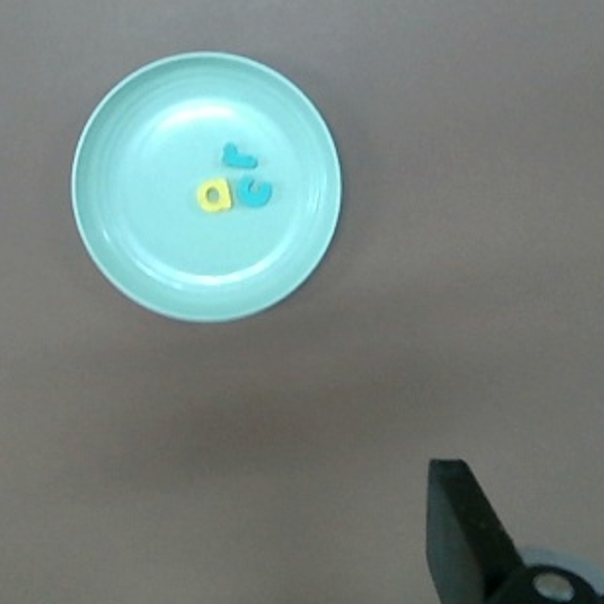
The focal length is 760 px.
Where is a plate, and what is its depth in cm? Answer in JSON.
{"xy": [206, 163], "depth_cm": 57.2}
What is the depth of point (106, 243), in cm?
56.7
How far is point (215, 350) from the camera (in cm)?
59.1
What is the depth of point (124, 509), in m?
0.605
